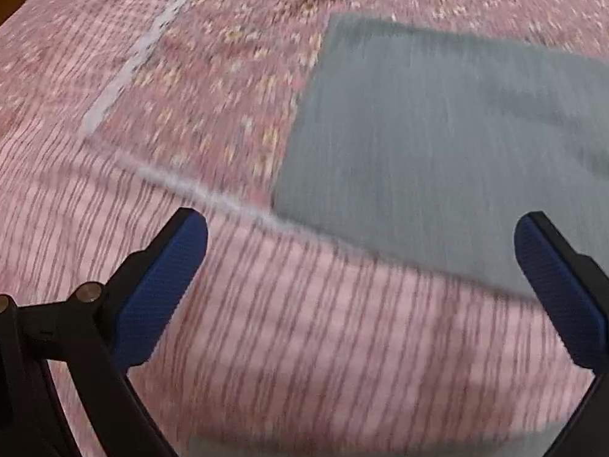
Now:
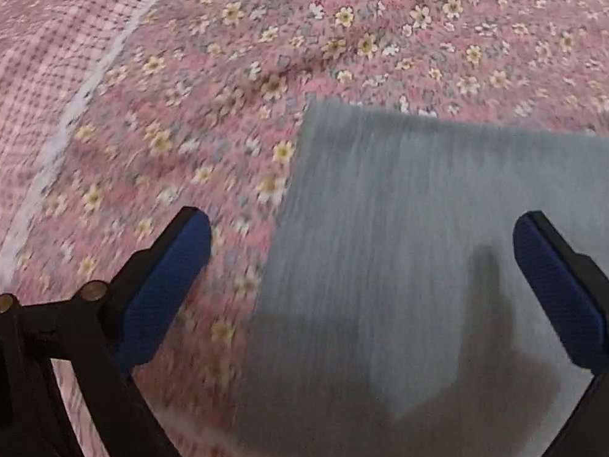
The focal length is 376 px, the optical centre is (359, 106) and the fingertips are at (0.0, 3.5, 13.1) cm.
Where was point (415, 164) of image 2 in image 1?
[402, 51]
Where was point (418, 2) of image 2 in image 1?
out of view
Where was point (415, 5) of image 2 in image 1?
out of view
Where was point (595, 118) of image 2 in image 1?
[529, 34]
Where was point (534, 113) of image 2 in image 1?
[483, 28]
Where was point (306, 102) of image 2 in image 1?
[330, 16]
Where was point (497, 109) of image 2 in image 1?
[456, 25]
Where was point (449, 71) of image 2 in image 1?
[424, 3]
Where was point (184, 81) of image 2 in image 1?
[247, 4]
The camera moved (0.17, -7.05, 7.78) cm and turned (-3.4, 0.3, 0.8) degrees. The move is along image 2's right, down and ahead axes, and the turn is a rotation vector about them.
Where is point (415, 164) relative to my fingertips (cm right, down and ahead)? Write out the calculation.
Same point in image 1: (402, 51)
Lens distortion: small
Without the rotation = (402, 51) rotated by (3.4, -0.3, -0.8) degrees = (400, 27)
Disparity in y = 27 - 164 = -137 px
Pixels from centre = 27 - 106 = -79 px
Depth = (focal length * move down - pixels from centre * move ahead) / disparity = (376 * (-7.05) - (-79) * 7.78) / (-137) = (-2650.8 - (-614.62)) / (-137) = -2036.18 / (-137) = 14.9 cm
Right of the camera = (x - centre x) * depth / focal length = (415 - 359) * 14.9 / 376 = 2.2 cm
Down from the camera = (y - centre y) * depth / focal length = (164 - 106) * 14.9 / 376 = 2.3 cm
Offset = (right, down, depth) - fingertips = (2.2, 2.3, 14.9) - (0.0, 3.5, 13.1) = (2.2, -1.2, 1.8) cm
Would the fingertips close on that exact spot? no
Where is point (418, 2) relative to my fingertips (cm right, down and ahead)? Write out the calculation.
Same point in image 1: out of view, so can't triangulate
Depth by eye: about 18.7 cm
Right of the camera: about 3.0 cm
Down from the camera: about -5.4 cm
Offset = (right, down, depth) - fingertips = (3.0, -5.4, 18.7) - (0.0, 3.5, 13.1) = (3.0, -8.9, 5.6) cm
Would the fingertips close on that exact spot? no
